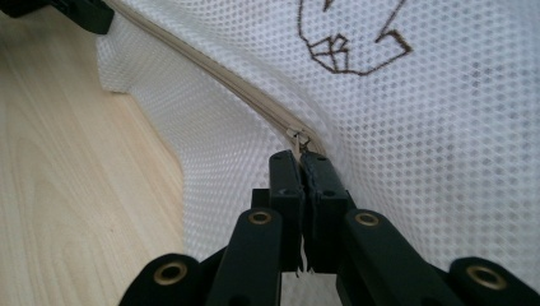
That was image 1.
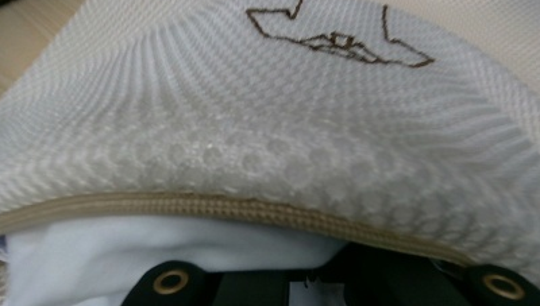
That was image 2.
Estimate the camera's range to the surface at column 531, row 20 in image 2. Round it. ~0.20 metres
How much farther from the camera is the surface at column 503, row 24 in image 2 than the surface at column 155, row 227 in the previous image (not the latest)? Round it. 0.04 metres
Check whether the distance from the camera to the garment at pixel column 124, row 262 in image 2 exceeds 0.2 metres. no
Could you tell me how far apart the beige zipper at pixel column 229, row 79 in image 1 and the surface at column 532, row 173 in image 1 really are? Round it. ~0.11 metres
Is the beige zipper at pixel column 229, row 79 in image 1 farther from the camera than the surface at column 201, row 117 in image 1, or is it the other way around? the surface at column 201, row 117 in image 1
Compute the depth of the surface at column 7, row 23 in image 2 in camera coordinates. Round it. ~0.20 metres
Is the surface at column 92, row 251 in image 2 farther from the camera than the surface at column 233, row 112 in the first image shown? no
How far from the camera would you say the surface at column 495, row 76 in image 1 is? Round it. ~0.08 metres
